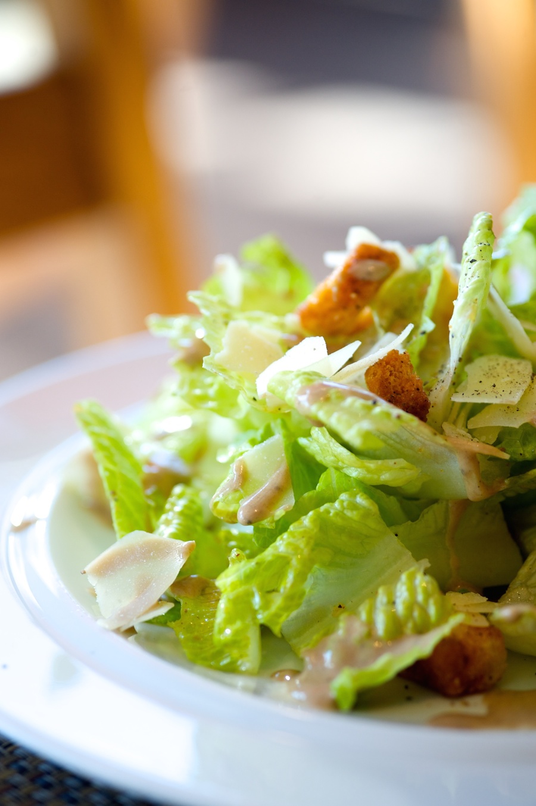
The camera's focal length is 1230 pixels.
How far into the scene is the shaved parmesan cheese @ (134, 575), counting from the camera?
About 15.2 inches.
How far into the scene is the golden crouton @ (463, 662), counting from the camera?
About 13.5 inches.
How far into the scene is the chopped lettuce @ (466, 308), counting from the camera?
About 15.0 inches.
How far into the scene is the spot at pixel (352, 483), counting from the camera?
About 15.0 inches.
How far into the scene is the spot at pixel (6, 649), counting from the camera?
About 14.5 inches.
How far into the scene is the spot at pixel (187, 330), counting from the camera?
About 18.3 inches.
